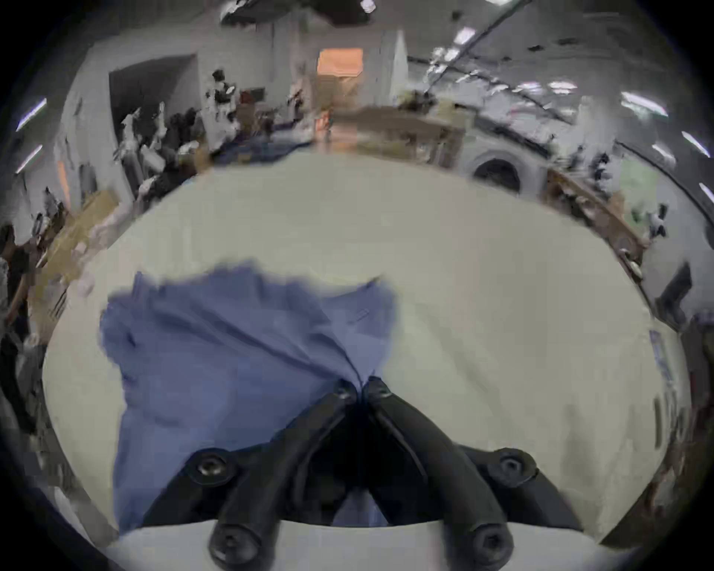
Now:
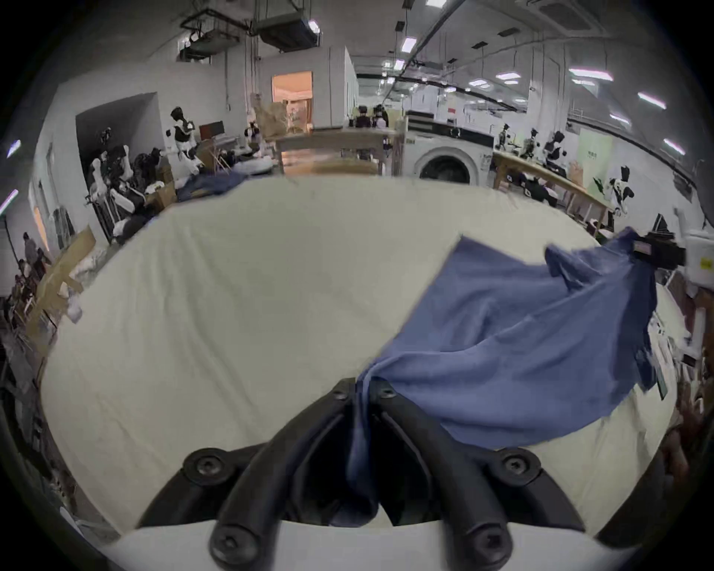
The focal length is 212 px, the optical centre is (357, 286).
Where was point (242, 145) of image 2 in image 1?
[283, 115]
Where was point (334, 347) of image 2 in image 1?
[420, 371]
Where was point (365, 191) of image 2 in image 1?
[427, 187]
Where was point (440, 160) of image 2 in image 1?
[494, 162]
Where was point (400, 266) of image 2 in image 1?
[475, 286]
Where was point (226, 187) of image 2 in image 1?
[275, 158]
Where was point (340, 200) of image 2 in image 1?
[405, 193]
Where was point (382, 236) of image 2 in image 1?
[455, 247]
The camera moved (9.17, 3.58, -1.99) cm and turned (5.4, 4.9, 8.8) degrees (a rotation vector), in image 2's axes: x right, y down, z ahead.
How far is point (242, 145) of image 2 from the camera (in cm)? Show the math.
In image 1: (283, 115)
Lens distortion: too large to triangulate
Estimated depth ≈ 275.5 cm
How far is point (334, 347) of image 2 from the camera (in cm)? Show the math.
In image 1: (420, 371)
Lens distortion: too large to triangulate
Estimated depth ≈ 23.2 cm
